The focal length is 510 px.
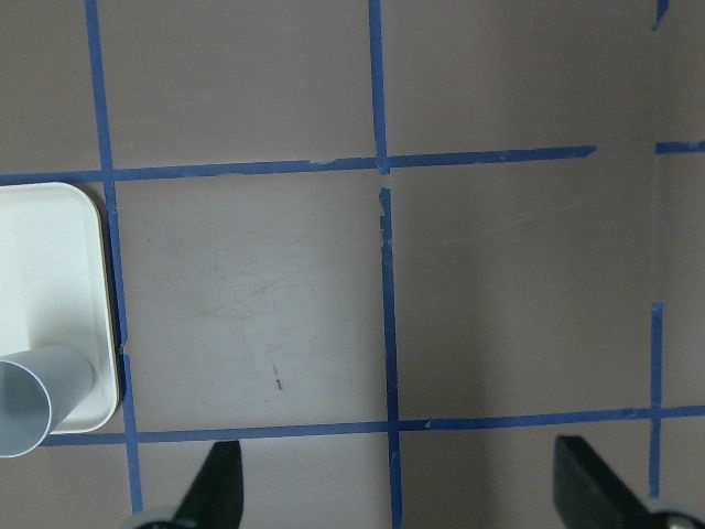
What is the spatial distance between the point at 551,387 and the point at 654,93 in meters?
0.273

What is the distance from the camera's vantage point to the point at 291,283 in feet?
1.497

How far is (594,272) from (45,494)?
1.788 feet

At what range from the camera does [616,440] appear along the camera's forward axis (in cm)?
47.2

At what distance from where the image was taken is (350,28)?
0.433 metres

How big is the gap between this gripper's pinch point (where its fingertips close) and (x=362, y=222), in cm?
30.6

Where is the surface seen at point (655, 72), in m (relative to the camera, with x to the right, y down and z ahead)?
(0.258, -0.167, 0.437)

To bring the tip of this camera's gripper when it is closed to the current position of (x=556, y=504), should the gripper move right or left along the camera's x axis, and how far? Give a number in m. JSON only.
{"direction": "right", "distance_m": 0.045}

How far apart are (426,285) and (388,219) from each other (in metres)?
0.068

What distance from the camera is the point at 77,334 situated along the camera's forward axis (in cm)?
45.7

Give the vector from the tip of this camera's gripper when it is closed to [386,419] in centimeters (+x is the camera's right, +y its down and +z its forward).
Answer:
(1.6, 8.3, 31.0)

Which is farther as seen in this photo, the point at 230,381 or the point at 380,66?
the point at 230,381

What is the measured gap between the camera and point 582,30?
433 mm

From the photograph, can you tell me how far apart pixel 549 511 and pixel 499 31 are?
0.437 meters

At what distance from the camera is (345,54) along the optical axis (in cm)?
43.5

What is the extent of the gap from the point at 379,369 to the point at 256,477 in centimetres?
15.4

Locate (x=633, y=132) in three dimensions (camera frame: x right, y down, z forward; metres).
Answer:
(0.242, -0.116, 0.443)

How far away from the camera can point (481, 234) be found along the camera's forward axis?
1.482 feet

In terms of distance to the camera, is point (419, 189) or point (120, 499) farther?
point (120, 499)

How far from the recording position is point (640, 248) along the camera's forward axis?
0.454 metres

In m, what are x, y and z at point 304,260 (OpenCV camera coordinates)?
(-0.045, -0.005, 0.454)

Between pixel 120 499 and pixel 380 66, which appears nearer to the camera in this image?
pixel 380 66

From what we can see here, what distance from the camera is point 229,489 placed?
0.132 meters

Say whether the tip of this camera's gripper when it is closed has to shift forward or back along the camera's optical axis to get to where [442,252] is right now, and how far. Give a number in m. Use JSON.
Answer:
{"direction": "forward", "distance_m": 0.293}

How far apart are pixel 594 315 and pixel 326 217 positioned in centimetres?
25.6
